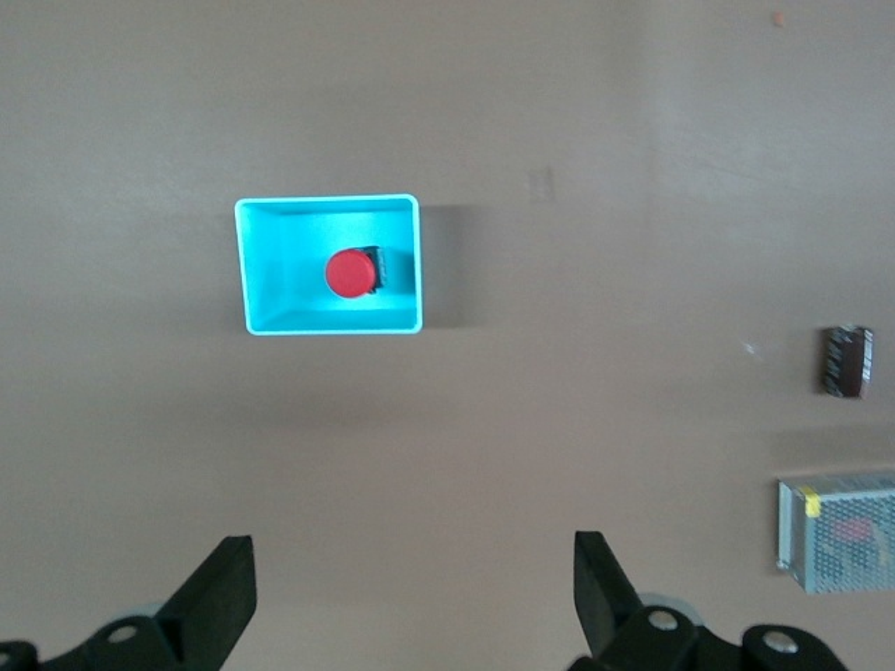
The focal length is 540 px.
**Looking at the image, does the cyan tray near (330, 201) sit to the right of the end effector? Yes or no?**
no

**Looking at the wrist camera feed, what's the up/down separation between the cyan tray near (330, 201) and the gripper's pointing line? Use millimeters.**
up: 148 mm

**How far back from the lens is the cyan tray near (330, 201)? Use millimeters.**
roughly 422 mm

